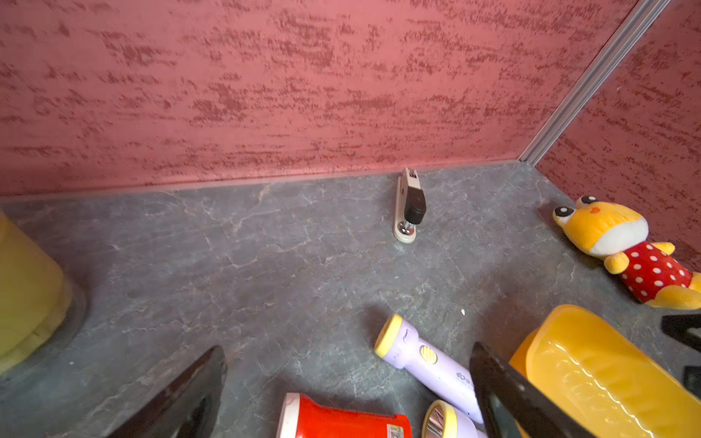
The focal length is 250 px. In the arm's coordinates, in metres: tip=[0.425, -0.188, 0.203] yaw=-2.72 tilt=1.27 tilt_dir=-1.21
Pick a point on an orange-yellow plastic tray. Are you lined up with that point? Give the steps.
Orange-yellow plastic tray: at (575, 358)
Spot straight below the gripper: (313, 422)
Gap right in the picture ≈ 0.332 m
Gap up in the picture ≈ 0.074 m
Picture right, in the arm's axes = (cos(yaw), sin(yaw)) = (cos(-2.72), sin(-2.72)) = (-0.912, -0.409)
Picture up, in the arm's axes = (-sin(yaw), cos(yaw)) = (0.409, -0.912)
Move = gap right × picture right + gap up × picture up = 0.332 × (-0.912, -0.409) + 0.074 × (0.409, -0.912) = (-0.273, -0.203) m
New position = tip + move = (0.425, -0.188) + (-0.273, -0.203) = (0.152, -0.391) m
Length of the move = √((-0.273)² + (-0.203)²) = 0.340 m
Lined up (within 0.02 m)? 0.340 ≥ 0.02, so no
